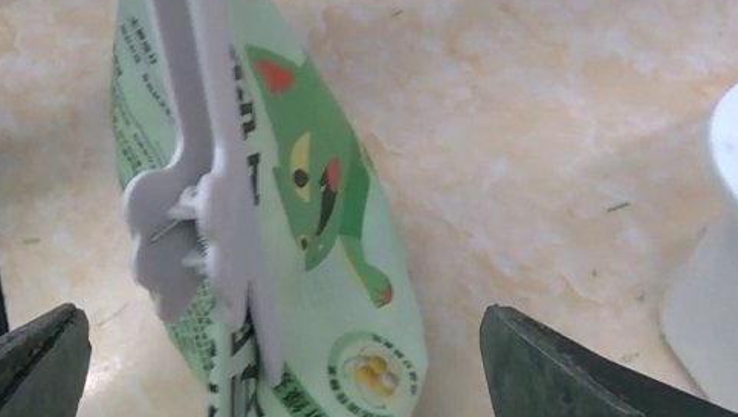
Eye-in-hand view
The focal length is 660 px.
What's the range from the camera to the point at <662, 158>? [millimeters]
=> That's 435 millimeters.
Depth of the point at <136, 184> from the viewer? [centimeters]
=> I'd say 15.1 centimeters.
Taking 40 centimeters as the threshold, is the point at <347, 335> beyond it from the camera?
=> no
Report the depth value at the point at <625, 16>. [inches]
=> The point at <625, 16> sits about 19.9 inches away.
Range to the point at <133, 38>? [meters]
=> Approximately 0.233 meters.
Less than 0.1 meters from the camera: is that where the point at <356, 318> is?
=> no
